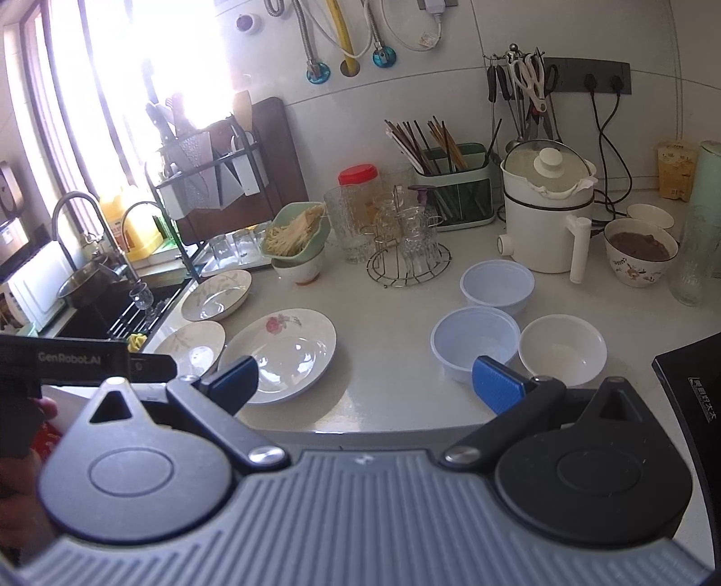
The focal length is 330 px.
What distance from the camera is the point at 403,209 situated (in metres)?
0.623

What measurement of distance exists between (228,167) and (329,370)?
50.0 cm

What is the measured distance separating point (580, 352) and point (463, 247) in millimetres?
353

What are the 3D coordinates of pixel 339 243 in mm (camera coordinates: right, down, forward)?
(-54, -72, 702)

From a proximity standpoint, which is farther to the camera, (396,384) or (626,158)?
(626,158)

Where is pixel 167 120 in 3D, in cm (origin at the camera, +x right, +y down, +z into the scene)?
(-44.5, -35.5, 59.2)

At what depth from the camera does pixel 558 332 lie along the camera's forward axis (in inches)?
15.47

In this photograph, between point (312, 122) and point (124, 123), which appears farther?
point (124, 123)

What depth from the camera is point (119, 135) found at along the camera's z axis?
87.1 cm

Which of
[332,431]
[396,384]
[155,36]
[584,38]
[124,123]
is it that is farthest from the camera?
[124,123]

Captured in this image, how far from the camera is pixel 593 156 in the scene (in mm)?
676

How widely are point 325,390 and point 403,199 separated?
0.392 metres

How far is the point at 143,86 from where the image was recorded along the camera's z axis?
0.736 meters

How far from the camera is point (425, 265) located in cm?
62.7

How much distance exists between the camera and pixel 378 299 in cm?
59.8

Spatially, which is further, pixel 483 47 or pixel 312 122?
pixel 312 122

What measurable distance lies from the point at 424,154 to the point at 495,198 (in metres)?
0.205

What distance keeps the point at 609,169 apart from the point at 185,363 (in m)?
1.117

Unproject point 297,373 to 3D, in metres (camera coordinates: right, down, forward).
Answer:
(-0.102, 0.145, 0.483)

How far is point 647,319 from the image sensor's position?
38.1 centimetres

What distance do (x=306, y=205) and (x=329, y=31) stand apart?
1.347 feet

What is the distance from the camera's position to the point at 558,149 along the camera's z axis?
0.504 metres

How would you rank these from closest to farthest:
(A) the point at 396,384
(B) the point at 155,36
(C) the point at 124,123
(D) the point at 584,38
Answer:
1. (A) the point at 396,384
2. (D) the point at 584,38
3. (B) the point at 155,36
4. (C) the point at 124,123
